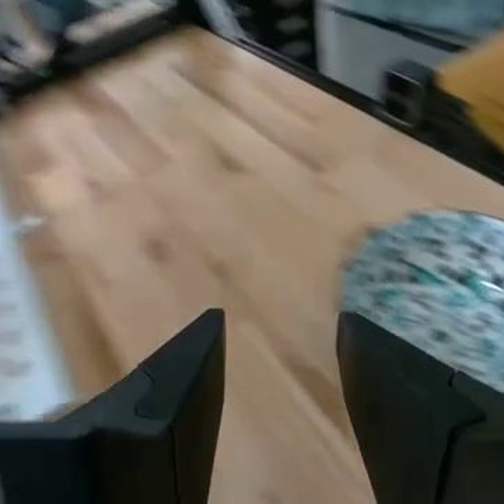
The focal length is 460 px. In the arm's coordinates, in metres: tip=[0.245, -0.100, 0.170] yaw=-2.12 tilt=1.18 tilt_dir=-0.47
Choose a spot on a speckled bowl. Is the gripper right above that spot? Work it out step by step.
Speckled bowl: pixel (468, 297)
Where the gripper would land: below the picture
Error right in the picture ≈ 0.096 m
Error up in the picture ≈ 0.117 m
Picture right, in the arm's axes = (cos(yaw), sin(yaw)) = (cos(-2.12), sin(-2.12)) = (-0.522, -0.853)
Picture up, in the arm's axes = (-sin(yaw), cos(yaw)) = (0.853, -0.522)
Move = error right * picture right + error up * picture up = 0.096 * (-0.522, -0.853) + 0.117 * (0.853, -0.522) = (0.050, -0.143) m
Goal = tip + move = (0.245, -0.100) + (0.050, -0.143) = (0.295, -0.243) m
Length of the move = sqrt(0.050^2 + (-0.143)^2) = 0.151 m
Lined up (within 0.02 m)? 0.151 >= 0.02, so no
